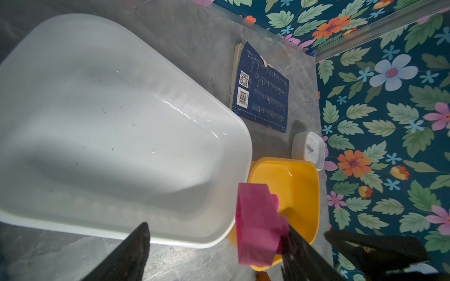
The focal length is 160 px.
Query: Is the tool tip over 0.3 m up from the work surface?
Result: nope
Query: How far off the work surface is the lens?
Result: about 0.229 m
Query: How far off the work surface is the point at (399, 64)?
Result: about 0.180 m
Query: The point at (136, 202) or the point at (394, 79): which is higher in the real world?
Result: the point at (394, 79)
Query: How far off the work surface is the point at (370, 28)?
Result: about 0.133 m
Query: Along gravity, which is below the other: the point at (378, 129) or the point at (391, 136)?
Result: the point at (378, 129)
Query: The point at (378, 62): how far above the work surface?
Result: about 0.141 m
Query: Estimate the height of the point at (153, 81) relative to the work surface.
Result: about 0.016 m
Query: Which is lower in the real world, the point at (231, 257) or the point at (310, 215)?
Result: the point at (231, 257)
